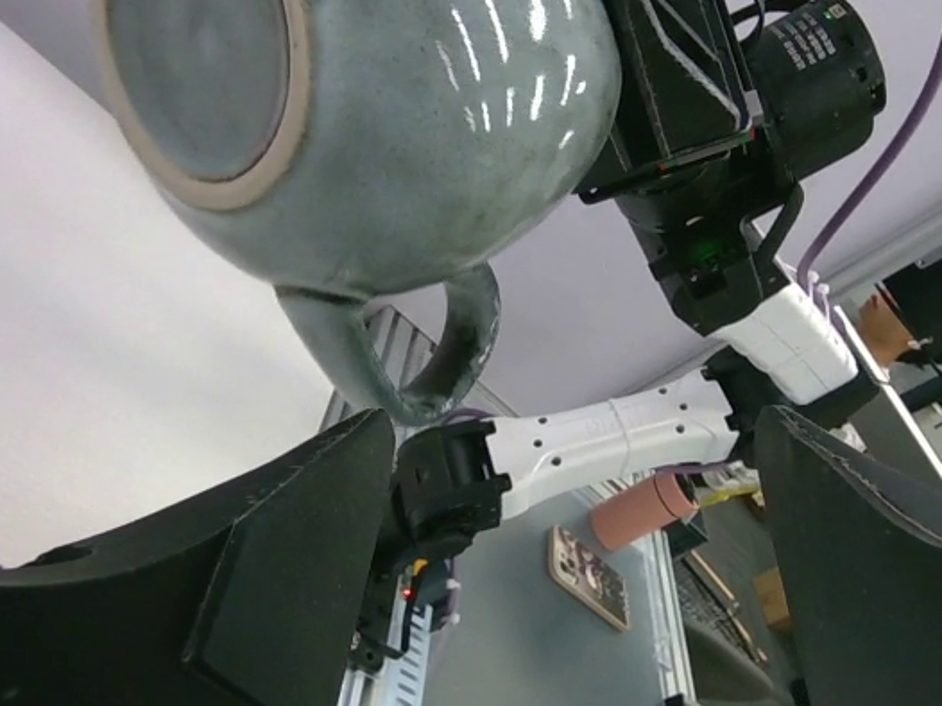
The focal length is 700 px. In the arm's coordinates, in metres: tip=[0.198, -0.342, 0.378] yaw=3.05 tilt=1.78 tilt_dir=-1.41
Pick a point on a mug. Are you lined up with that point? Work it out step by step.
Mug: at (378, 83)
Going straight down, the gripper lands: below the image
Error right in the image ≈ -0.073 m
Error up in the image ≈ -0.010 m, ignoring height (the point only appears above the landing spot because of the viewpoint)
Image right, in the arm's axes = (cos(yaw), sin(yaw)) = (cos(3.05), sin(3.05)) = (-0.996, 0.091)
Image up, in the arm's axes = (-sin(yaw), cos(yaw)) = (-0.091, -0.996)
Move = error right * image right + error up * image up = -0.073 * (-0.996, 0.091) + (-0.010) * (-0.091, -0.996) = (0.074, 0.003) m
Target = tip + move = (0.198, -0.342) + (0.074, 0.003) = (0.272, -0.339) m
Distance to move = sqrt(0.074^2 + 0.003^2) = 0.074 m
Lined up (within 0.02 m)? 0.074 >= 0.02, so no
